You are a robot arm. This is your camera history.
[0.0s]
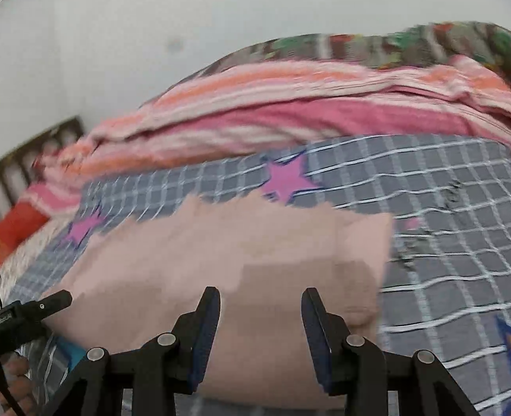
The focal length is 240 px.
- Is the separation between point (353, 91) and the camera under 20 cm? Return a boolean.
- false
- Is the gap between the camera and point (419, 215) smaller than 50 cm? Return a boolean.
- true
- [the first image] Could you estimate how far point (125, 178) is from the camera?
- 53.9 cm
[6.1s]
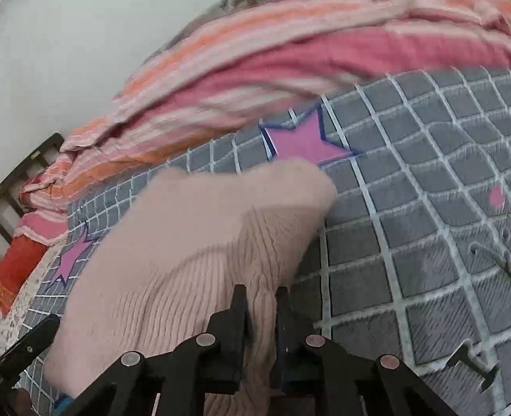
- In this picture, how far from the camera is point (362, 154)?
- 22.0 cm
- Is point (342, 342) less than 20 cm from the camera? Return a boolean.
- true
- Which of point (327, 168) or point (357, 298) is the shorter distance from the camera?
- point (357, 298)
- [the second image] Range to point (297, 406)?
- 8.7 cm
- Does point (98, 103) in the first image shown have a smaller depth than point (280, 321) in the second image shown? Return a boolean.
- false
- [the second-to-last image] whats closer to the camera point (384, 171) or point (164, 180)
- point (384, 171)
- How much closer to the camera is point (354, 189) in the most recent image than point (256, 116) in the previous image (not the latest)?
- 23.0 cm
